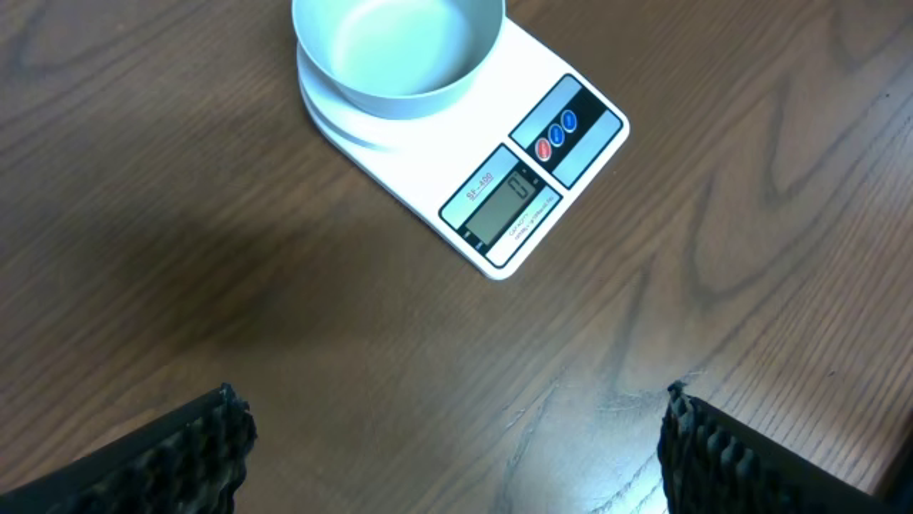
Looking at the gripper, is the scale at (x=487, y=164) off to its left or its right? Right, I think.
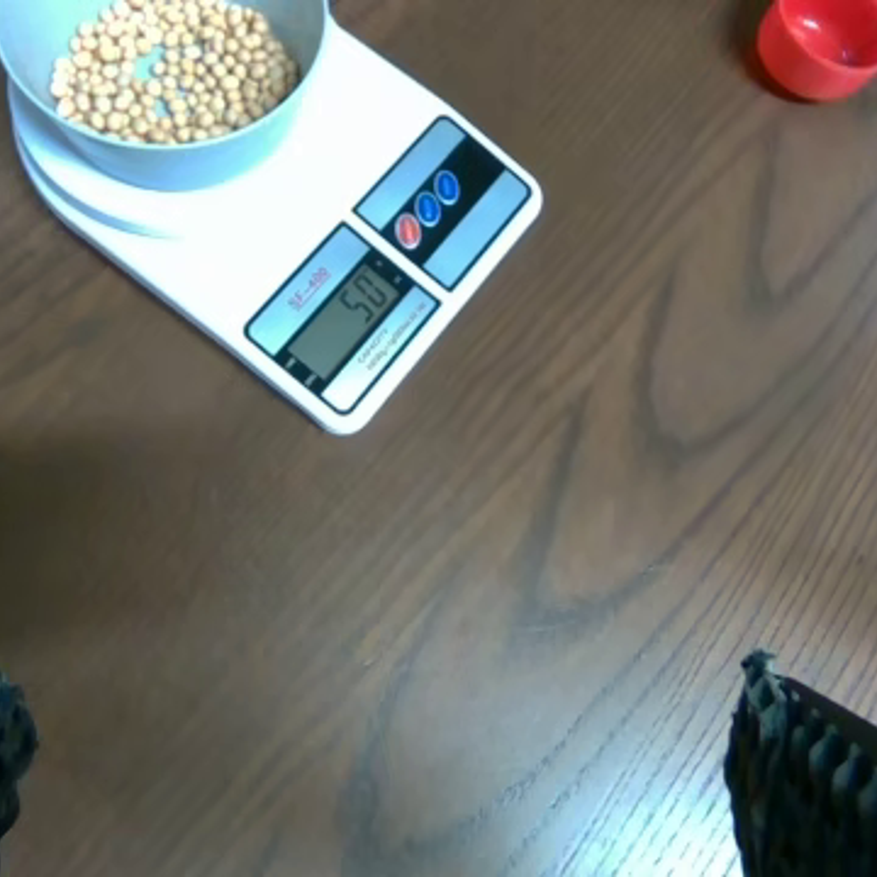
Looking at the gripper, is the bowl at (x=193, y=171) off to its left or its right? Left, I think.
